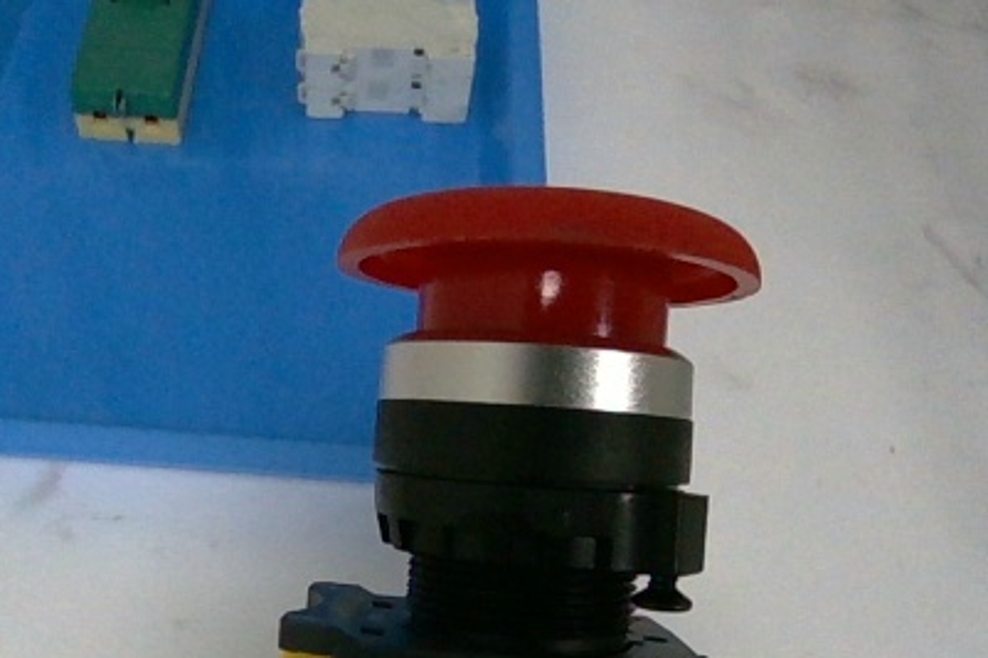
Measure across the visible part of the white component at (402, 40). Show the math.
True span ≈ 7.5 cm
Opposite edges: (302, 36), (477, 43)
Span in pixels = sqrt((477 - 302)^2 + (43 - 36)^2) = 175 px
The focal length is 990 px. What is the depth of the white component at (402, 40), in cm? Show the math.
Depth = focal length * true span / span in pixels = 990 * 7.5 / 175 = 42.4 cm
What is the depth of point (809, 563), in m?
0.352
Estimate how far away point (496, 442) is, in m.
0.078
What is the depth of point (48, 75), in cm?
44.4
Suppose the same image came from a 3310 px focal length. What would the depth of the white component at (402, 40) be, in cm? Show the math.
Depth = focal length * true span / span in pixels = 3310 * 7.5 / 175 = 141.9 cm
